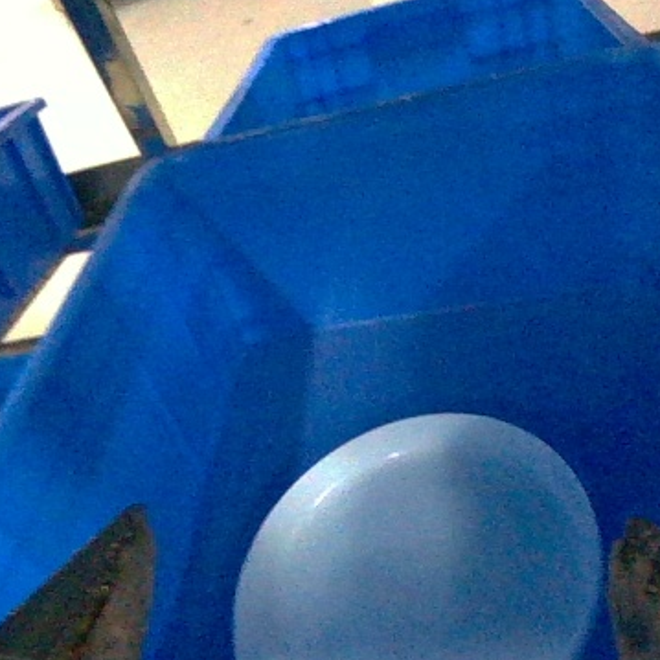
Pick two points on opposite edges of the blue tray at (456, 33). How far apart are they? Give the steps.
Actual span ≈ 33.3 cm
Edge pixels: (241, 83), (600, 1)
Apparent span = √((600 - 241)² + (83 - 1)²) = 368 px
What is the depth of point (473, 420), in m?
0.428
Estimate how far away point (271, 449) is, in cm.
49.6
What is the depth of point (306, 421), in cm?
50.6
